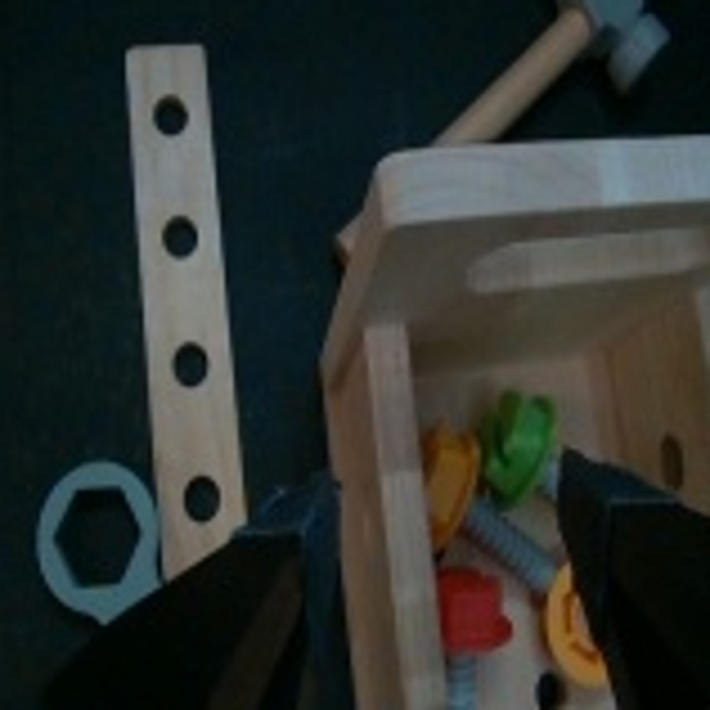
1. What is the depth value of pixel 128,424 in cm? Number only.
23.5
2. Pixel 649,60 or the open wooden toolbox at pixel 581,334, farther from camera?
pixel 649,60
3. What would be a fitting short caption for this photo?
Wooden toy tool set on a dark surface
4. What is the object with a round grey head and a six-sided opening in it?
A toy wrench
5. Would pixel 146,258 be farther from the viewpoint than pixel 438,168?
Yes
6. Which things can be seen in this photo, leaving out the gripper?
A wooden box holding colourful toy screws or bolts, a wooden strip with holes, a grey toy wrench and a toy hammer are in view.
